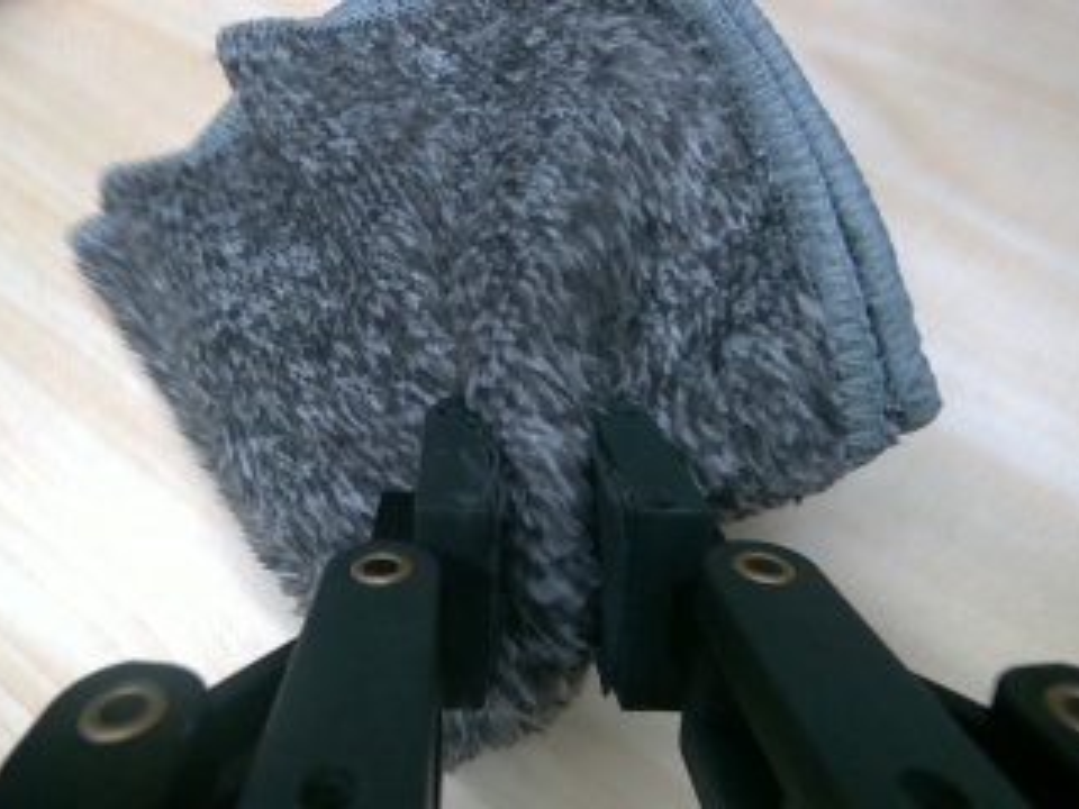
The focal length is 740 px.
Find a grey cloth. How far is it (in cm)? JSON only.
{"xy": [510, 203], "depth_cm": 10.3}
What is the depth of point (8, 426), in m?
0.161
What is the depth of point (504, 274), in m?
0.097
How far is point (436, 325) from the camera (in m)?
0.105
